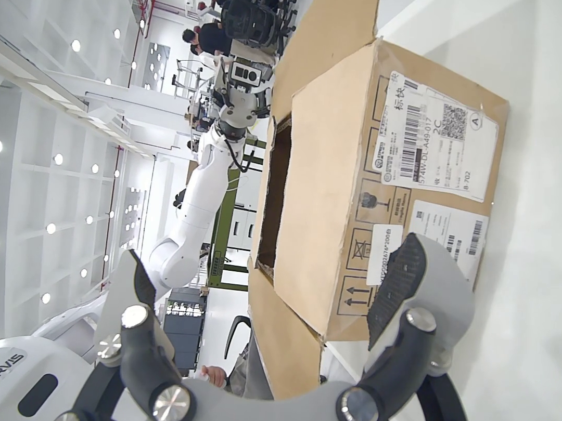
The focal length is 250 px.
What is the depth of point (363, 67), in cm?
17.7
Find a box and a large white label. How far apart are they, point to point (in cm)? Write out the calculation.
Box: at (354, 178), depth ≈ 18.0 cm
Large white label: at (433, 143), depth ≈ 19.2 cm
Offset across the image ≈ 7.7 cm
Depth offset = 19.2 - 18.0 = 1.2 cm
Straight-line distance = √(offset across the image² + depth offset²) = √(7.7² + 1.2²) = 7.8 cm
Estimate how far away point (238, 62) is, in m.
0.49
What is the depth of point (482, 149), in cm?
20.6
